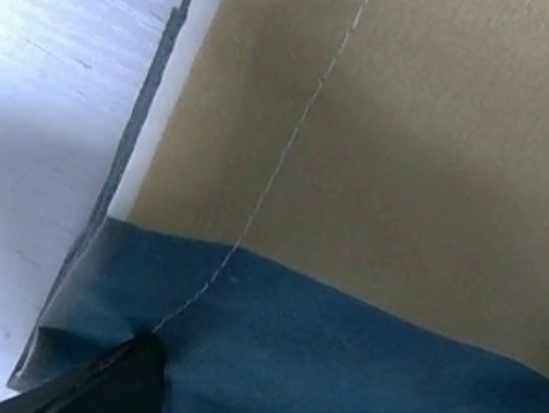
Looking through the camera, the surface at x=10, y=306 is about 0.152m away.
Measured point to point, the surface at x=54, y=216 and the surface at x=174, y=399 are 0.047m apart.
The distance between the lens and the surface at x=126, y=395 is 0.134m.
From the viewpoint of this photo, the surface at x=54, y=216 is 0.140m away.
